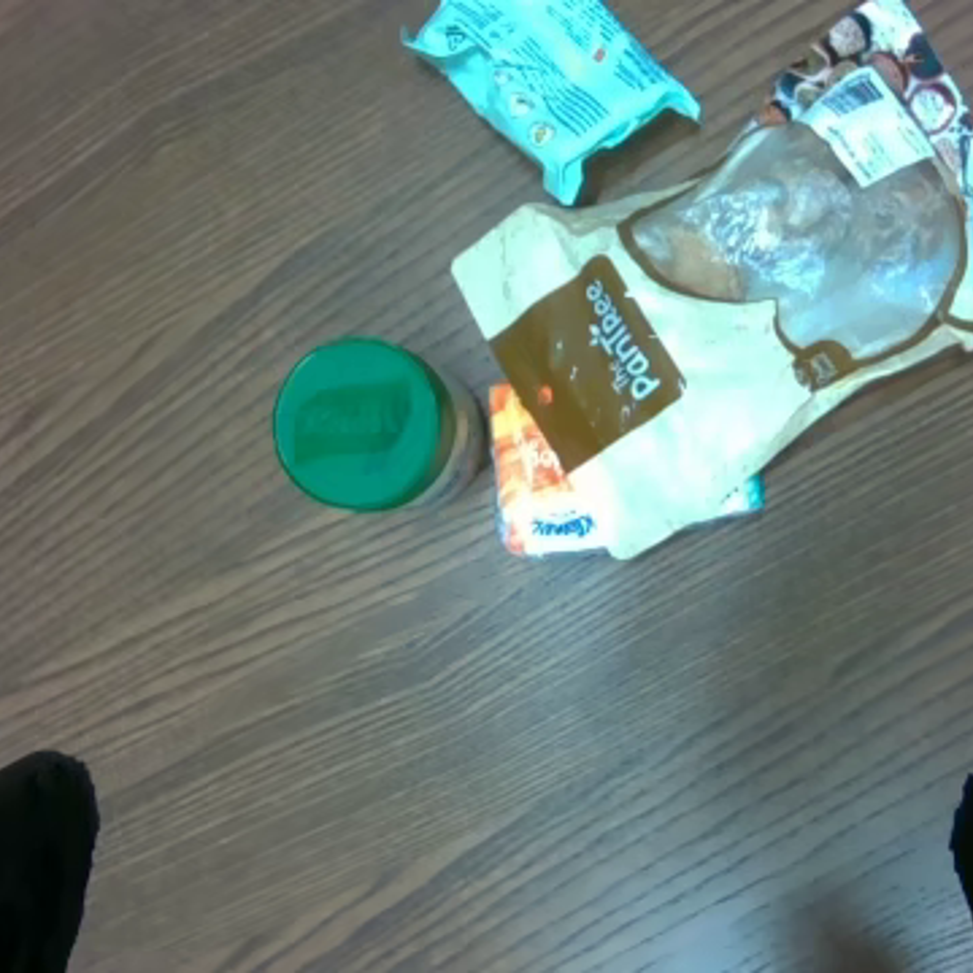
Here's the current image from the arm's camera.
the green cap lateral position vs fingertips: 6.9 centimeters to the left
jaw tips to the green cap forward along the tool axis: 23.8 centimeters
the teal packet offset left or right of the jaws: 0.3 centimeters to the left
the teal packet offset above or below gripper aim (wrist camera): 8.0 centimeters up
